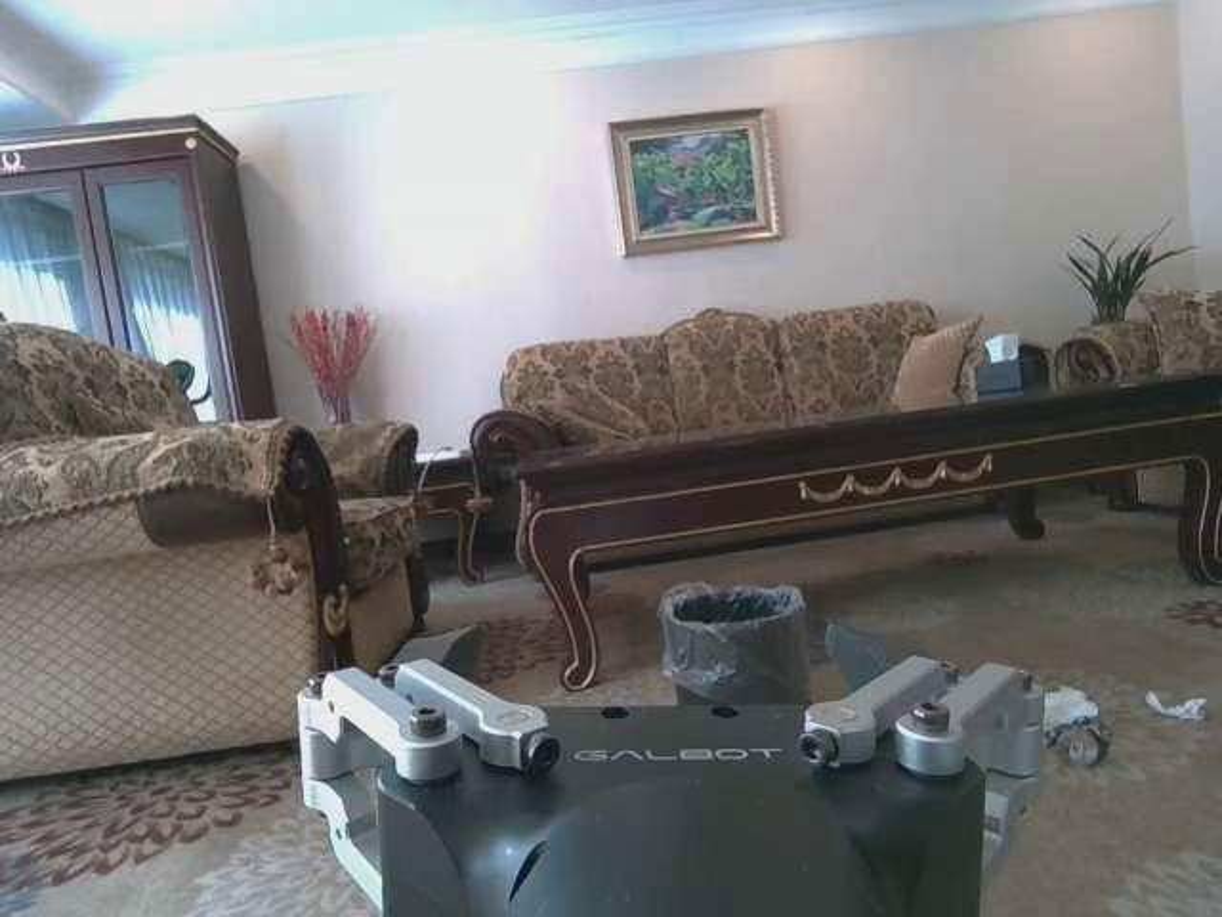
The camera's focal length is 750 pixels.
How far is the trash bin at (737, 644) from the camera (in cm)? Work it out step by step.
Real size ≈ 21.8 cm
Endpoints: (665, 644), (806, 644)
Size in the image = 806 - 665 = 141 px
Distance = focal length · real size / size in the image = 750 · 21.8 / 141 = 116.0 cm
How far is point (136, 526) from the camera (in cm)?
129.3
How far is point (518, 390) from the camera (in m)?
3.405
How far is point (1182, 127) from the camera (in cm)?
387.6
